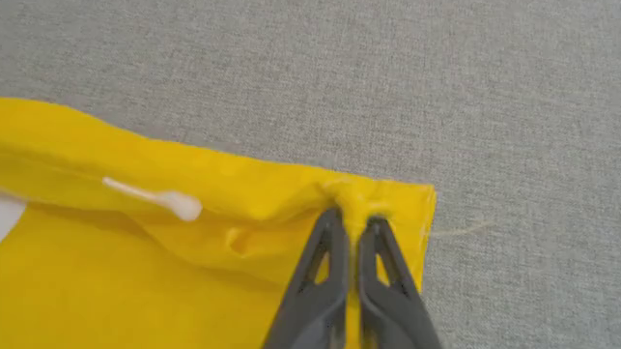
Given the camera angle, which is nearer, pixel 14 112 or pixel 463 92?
pixel 14 112

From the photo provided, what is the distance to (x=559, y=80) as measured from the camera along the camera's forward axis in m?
0.22

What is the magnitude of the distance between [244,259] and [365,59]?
0.372 ft

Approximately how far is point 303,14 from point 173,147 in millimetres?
107

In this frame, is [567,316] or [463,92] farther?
[463,92]

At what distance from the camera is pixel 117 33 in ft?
0.73

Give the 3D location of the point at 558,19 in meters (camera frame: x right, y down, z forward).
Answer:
(0.129, -0.081, 0.242)

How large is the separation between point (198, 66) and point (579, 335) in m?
0.18

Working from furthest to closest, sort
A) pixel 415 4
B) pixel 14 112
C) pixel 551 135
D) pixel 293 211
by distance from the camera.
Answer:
pixel 415 4 → pixel 551 135 → pixel 14 112 → pixel 293 211

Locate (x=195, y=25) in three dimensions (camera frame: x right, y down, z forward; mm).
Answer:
(-53, -69, 225)

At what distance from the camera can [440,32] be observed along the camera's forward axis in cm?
23.1

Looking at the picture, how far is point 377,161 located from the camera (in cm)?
18.7

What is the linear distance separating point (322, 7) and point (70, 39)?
11.7 cm

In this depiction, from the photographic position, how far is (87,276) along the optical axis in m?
0.16

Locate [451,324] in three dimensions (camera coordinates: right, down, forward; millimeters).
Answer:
(47, 50, 156)

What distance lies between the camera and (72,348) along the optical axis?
0.15 m

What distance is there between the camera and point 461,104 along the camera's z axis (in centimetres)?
20.5

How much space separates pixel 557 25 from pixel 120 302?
0.24 metres

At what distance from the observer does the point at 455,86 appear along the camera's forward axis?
0.692ft

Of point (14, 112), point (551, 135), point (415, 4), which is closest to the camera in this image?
point (14, 112)

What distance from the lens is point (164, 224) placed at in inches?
6.29

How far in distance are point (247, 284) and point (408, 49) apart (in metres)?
0.13

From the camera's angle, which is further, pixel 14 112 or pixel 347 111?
pixel 347 111
